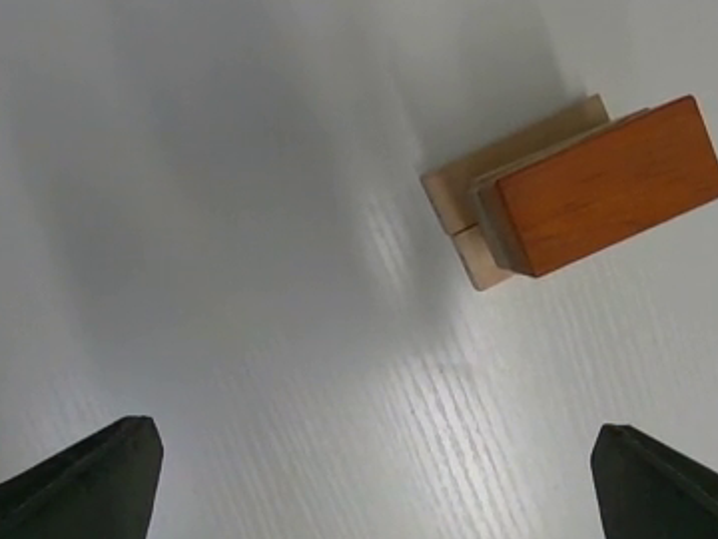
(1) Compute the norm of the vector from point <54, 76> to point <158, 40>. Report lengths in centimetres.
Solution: ~4.2 cm
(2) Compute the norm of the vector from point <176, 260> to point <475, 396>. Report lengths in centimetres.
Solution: ~13.3 cm
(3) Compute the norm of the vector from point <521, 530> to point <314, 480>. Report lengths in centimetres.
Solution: ~9.1 cm
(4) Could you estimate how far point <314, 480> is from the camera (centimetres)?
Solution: 32.2 cm, roughly.
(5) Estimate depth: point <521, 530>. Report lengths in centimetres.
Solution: It's roughly 32.5 cm from the lens.
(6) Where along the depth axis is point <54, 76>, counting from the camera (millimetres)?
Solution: I'd say 309 mm.
